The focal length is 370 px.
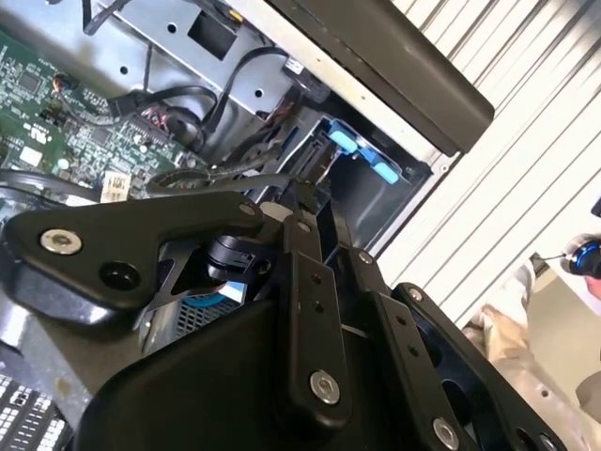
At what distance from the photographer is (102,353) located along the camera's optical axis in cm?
6.4

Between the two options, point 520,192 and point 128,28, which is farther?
point 520,192

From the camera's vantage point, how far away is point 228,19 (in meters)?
0.20

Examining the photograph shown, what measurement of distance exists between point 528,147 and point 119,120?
403 mm

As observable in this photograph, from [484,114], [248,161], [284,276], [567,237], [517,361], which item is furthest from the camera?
[517,361]

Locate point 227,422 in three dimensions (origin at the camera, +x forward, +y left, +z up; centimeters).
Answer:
(5.8, 1.1, -3.1)

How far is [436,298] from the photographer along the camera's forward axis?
0.46 metres

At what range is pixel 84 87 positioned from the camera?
11.29 inches

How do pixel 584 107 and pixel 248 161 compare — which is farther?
pixel 584 107

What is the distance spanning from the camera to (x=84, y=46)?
0.29m

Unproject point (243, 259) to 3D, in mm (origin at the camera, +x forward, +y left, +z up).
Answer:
(106, 16, -10)

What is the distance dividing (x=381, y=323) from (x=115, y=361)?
0.188 feet

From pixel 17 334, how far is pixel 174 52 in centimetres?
19.8

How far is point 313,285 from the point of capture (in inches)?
3.48

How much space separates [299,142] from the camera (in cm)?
20.5

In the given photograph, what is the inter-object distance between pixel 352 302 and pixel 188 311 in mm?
198

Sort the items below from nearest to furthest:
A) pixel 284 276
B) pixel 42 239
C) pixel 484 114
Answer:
1. pixel 42 239
2. pixel 284 276
3. pixel 484 114

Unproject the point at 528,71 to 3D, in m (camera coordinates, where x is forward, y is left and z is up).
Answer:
(0.363, -0.226, 0.151)

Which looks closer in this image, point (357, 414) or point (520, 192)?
point (357, 414)

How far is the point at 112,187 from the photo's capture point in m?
0.20

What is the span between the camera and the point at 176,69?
301 millimetres

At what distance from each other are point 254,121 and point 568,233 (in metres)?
0.55

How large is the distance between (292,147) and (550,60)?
315mm
